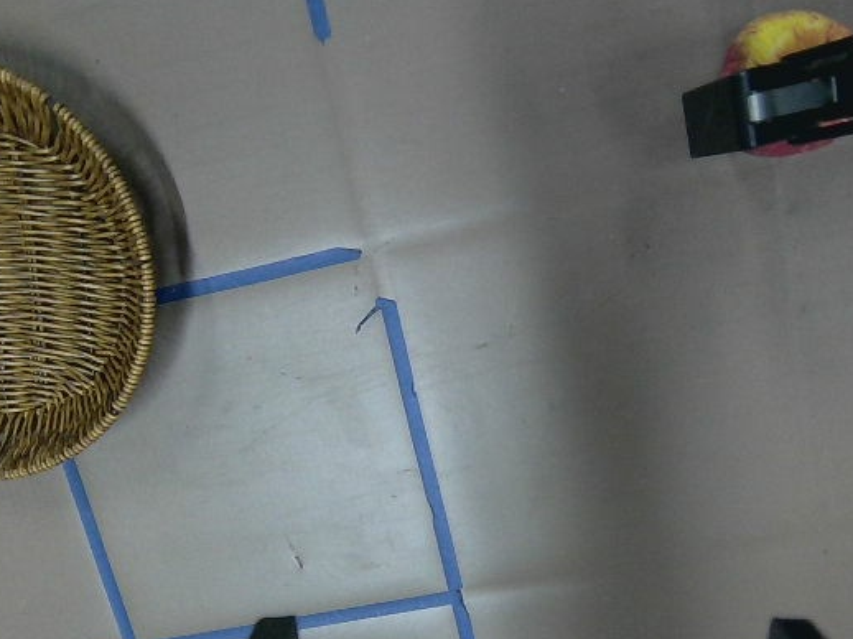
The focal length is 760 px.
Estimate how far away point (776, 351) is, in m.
0.459
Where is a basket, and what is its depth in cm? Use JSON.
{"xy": [38, 261], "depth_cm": 47.7}
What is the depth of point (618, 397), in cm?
47.4
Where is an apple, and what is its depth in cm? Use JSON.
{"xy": [773, 35], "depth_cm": 36.5}
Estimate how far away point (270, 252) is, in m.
0.469
